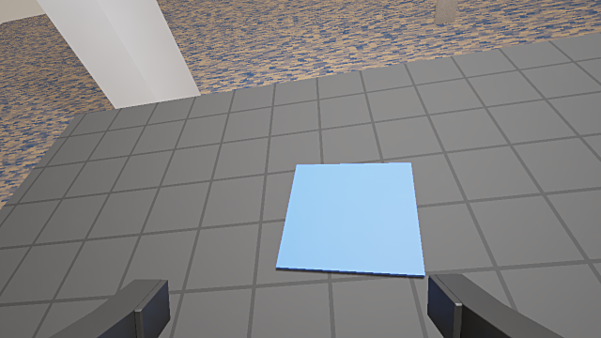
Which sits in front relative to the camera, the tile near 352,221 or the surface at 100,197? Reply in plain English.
For the tile near 352,221 versus the surface at 100,197, closer to the camera is the tile near 352,221.
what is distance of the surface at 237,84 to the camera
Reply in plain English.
The image puts the surface at 237,84 at a depth of 85.5 inches.
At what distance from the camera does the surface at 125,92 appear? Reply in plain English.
The surface at 125,92 lies at roughly 59.2 inches from the camera.
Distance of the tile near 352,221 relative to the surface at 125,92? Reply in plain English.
Measured in 3D, the distance from the surface at 125,92 to the tile near 352,221 is 63.9 inches.
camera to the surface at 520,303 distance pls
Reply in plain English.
The distance between the camera and the surface at 520,303 comes out to 5.6 inches.
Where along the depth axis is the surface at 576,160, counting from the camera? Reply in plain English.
The surface at 576,160 has a depth from the camera of 7.5 inches.
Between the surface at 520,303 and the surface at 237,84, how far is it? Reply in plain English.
The distance from the surface at 237,84 to the surface at 520,303 is 86.4 inches.
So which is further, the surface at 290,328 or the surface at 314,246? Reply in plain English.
Ranking the surface at 290,328 and the surface at 314,246 by depth, the farther comes out as the surface at 314,246.
